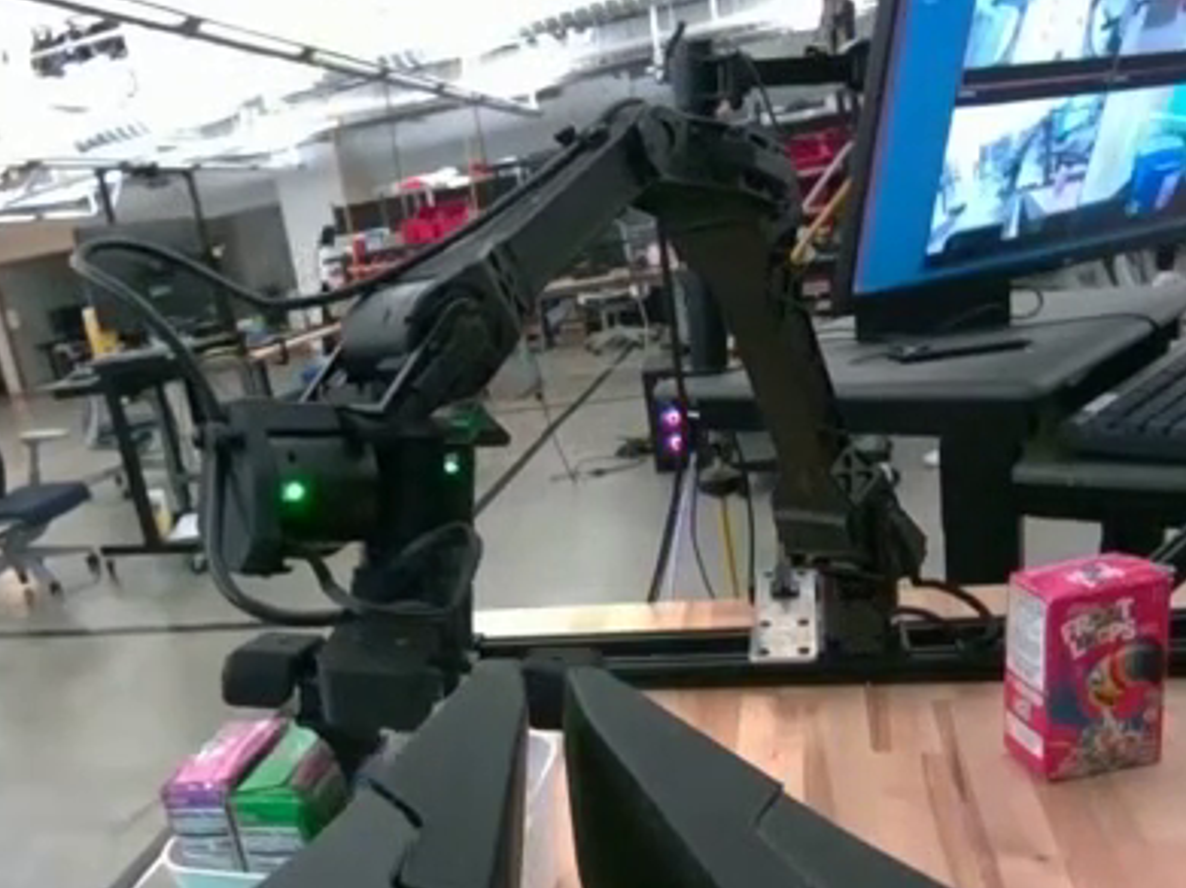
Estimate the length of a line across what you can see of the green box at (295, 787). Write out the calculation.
Actual size: about 6.3 cm
Edge pixels: (240, 843), (330, 753)
Size in pixels = sqrt((330 - 240)^2 + (843 - 753)^2) = 127 px
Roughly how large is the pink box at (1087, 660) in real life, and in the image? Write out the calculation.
Actual size: about 11.9 cm
Edge pixels: (1087, 558), (1087, 773)
Size in pixels = 773 - 558 = 215 px
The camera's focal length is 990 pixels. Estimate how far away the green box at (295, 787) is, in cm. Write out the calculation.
Depth = focal length * actual size / size in pixels = 990 * 6.3 / 127 = 49.1 cm
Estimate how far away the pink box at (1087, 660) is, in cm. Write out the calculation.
Depth = focal length * actual size / size in pixels = 990 * 11.9 / 215 = 54.8 cm
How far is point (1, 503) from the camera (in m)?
3.507
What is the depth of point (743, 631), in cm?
74.5
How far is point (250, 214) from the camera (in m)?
4.898
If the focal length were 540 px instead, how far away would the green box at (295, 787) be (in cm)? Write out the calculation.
Depth = focal length * actual size / size in pixels = 540 * 6.3 / 127 = 26.8 cm
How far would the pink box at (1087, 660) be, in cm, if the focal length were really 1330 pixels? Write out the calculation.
Depth = focal length * actual size / size in pixels = 1330 * 11.9 / 215 = 73.6 cm
